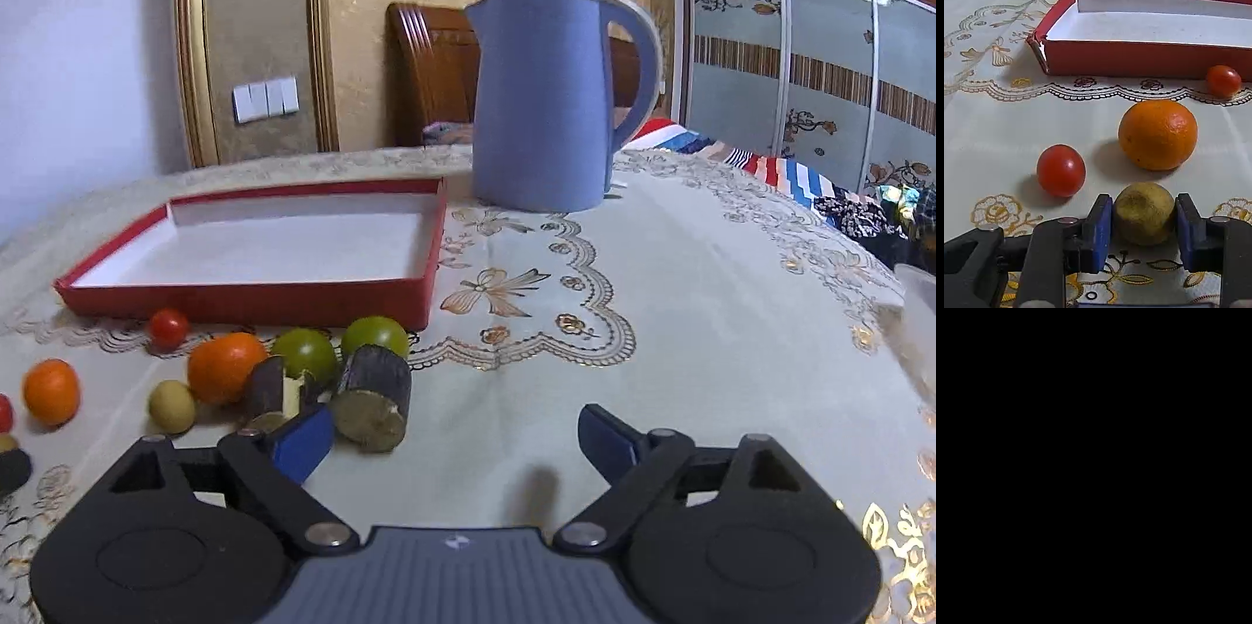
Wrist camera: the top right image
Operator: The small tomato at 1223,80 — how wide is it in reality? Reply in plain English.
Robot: The physical width of the small tomato at 1223,80 comes out to 2.9 cm.
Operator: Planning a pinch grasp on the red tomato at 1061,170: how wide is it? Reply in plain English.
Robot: The physical width of the red tomato at 1061,170 comes out to 2.5 cm.
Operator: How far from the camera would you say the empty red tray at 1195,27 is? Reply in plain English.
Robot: The empty red tray at 1195,27 sits 41.0 cm from the camera.
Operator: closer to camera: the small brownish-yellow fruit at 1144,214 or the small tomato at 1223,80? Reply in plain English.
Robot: Between the small brownish-yellow fruit at 1144,214 and the small tomato at 1223,80, the one more in the foreground is the small brownish-yellow fruit.
